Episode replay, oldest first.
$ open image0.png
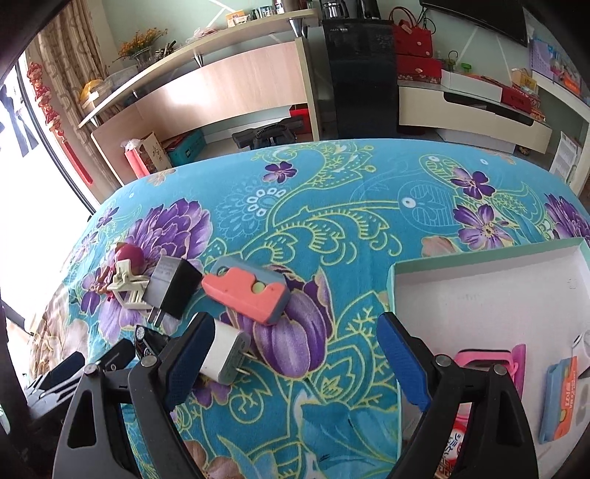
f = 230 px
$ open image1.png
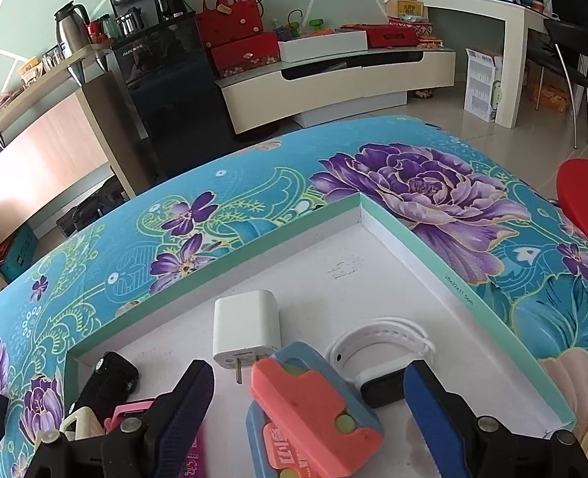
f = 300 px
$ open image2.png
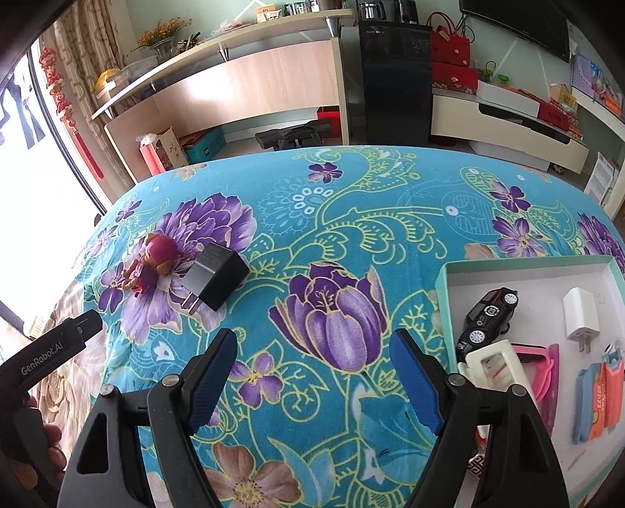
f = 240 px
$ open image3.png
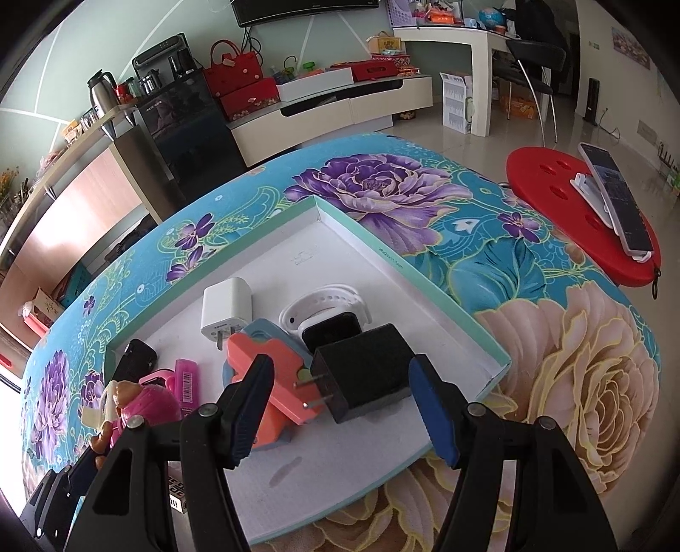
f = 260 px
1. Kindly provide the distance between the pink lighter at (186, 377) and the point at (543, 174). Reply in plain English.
Somewhere around 49.4 centimetres.
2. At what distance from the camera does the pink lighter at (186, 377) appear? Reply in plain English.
I'd estimate 17.7 centimetres.
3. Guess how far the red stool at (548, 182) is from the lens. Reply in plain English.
Roughly 25.1 centimetres.
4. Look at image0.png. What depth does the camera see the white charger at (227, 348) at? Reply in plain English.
Estimated at 13.5 centimetres.
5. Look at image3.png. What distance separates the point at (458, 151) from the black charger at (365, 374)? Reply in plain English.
Roughly 145.9 centimetres in a straight line.
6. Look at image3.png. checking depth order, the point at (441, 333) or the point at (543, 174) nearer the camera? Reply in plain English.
The point at (441, 333).
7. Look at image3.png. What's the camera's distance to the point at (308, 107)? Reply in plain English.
About 108.7 centimetres.
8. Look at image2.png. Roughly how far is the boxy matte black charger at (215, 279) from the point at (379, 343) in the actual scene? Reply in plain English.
It comes to 13.8 centimetres.
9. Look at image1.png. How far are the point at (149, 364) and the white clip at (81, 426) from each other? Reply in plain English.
Roughly 7.8 centimetres in a straight line.
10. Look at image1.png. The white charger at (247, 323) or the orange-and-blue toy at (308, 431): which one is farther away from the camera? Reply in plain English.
Farther: the white charger
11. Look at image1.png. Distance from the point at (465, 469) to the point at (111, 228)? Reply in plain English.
It's about 40.7 centimetres.
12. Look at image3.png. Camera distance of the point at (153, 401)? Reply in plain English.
Around 10.6 centimetres.
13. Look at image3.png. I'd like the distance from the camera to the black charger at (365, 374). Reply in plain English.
Depth: 12.6 centimetres.
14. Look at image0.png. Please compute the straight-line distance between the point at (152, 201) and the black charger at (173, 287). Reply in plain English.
The distance is about 22.8 centimetres.
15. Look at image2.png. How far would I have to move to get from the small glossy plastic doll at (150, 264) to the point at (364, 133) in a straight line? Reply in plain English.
Around 123.5 centimetres.
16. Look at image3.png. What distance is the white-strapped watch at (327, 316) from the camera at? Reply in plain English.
It's about 15.8 centimetres away.
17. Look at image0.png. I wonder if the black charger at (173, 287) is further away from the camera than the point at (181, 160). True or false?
false
